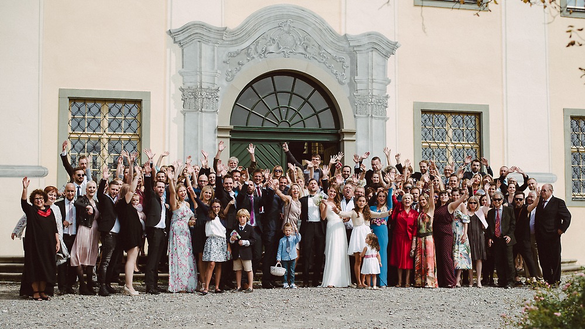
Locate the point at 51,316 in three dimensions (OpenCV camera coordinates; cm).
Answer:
(-275, 174, 848)

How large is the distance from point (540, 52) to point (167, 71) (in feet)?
26.0

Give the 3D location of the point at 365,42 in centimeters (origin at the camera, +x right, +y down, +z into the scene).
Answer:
(148, -248, 1512)

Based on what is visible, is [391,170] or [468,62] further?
[468,62]

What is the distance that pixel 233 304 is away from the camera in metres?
9.24

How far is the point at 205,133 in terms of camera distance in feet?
47.4

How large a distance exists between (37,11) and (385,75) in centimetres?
692

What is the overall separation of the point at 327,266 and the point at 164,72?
222 inches

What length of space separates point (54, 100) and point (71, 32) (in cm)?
134

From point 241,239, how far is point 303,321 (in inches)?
105

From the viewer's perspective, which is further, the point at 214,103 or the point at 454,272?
the point at 214,103

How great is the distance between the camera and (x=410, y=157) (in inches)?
602

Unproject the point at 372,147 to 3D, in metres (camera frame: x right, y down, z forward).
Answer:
(1.63, -0.35, 15.05)

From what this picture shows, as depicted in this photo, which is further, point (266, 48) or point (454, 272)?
point (266, 48)

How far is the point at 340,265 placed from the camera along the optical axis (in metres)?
11.0

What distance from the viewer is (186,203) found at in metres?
10.9

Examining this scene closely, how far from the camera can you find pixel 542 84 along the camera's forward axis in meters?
15.9

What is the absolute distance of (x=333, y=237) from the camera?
437 inches

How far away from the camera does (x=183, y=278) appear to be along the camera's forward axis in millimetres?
10562

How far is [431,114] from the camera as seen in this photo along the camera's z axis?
15641 mm

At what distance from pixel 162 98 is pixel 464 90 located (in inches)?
247
